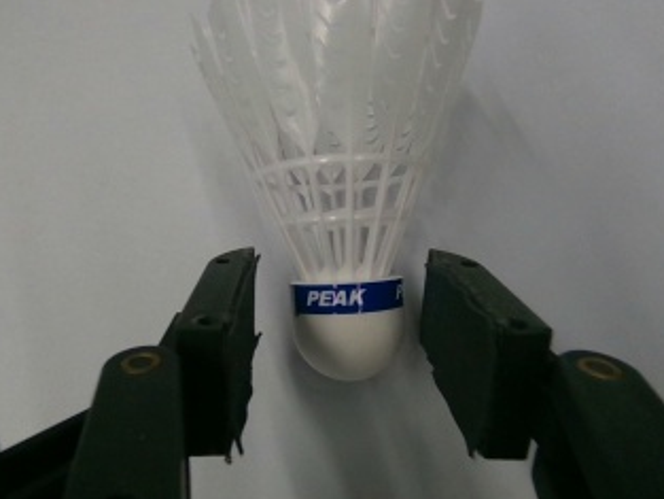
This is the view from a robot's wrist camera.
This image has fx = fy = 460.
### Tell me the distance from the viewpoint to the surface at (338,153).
8.2 centimetres

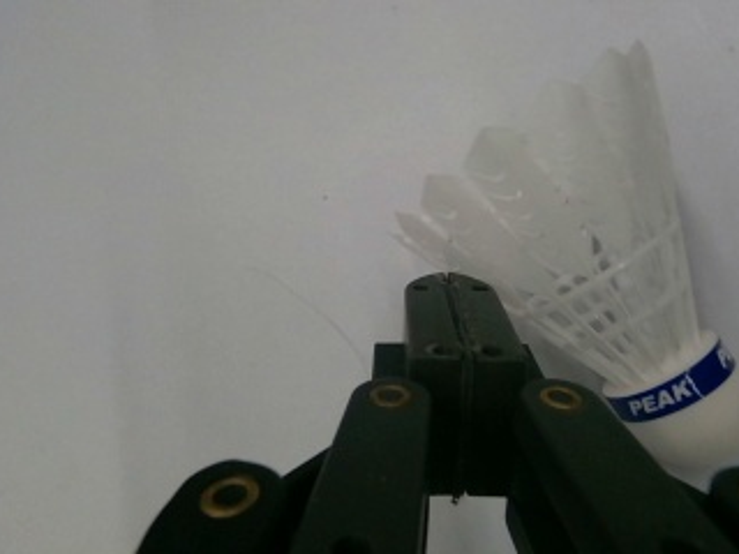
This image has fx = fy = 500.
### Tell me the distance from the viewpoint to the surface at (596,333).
9.4 centimetres

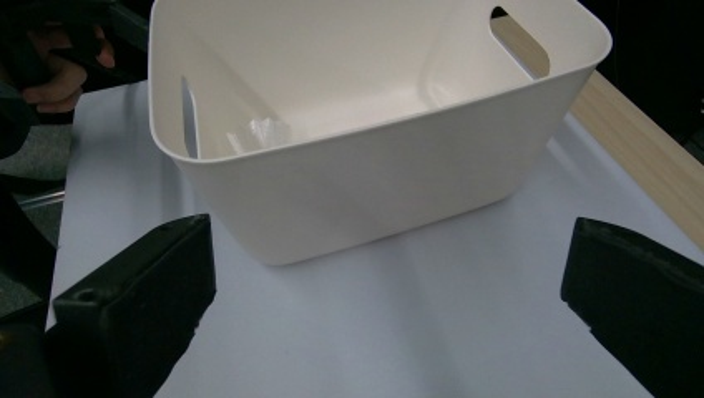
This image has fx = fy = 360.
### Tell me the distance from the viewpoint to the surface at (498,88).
30.9 centimetres

